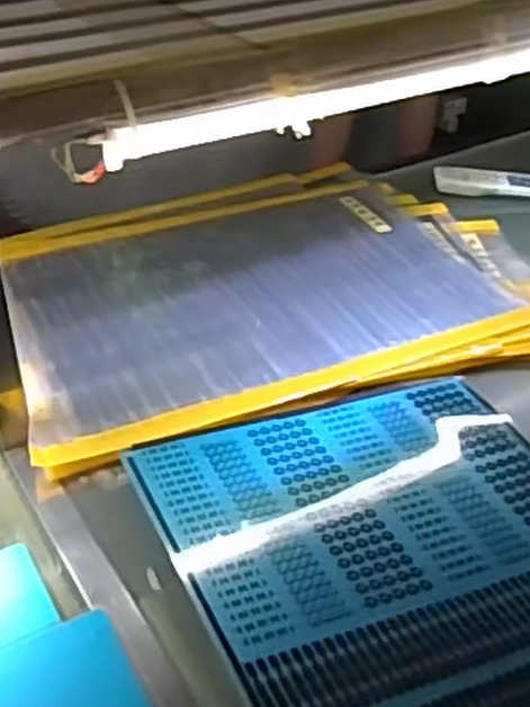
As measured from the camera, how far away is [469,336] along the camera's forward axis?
93.2 cm

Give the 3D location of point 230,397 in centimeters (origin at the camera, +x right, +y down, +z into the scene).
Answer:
(-3.4, 4.1, 83.8)

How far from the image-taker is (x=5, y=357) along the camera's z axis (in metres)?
0.74

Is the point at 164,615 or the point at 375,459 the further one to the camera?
the point at 375,459

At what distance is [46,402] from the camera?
834 millimetres

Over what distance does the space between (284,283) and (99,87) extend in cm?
39.1

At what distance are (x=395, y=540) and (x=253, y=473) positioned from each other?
131 mm

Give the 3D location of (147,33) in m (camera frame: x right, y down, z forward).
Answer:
(-0.104, -0.284, 0.759)

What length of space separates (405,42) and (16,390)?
48.2 cm

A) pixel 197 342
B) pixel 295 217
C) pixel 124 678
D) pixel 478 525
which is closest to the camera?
pixel 124 678

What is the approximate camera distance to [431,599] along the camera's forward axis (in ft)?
2.14

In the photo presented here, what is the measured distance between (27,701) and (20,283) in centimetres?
48.9

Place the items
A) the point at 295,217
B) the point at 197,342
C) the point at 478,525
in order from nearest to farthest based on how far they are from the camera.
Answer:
the point at 478,525 < the point at 197,342 < the point at 295,217

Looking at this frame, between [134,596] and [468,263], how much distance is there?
57.5 cm

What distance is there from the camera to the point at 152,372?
2.874ft

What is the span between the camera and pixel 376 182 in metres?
1.22

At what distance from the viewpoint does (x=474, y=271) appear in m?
1.02

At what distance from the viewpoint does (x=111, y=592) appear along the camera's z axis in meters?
0.67

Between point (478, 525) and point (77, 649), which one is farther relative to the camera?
point (478, 525)

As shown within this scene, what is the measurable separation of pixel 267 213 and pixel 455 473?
1.625 ft

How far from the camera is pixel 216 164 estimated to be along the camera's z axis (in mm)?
1853

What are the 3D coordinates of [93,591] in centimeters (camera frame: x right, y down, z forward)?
(-13.0, 18.0, 67.5)

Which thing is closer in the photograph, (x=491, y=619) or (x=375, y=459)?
(x=491, y=619)
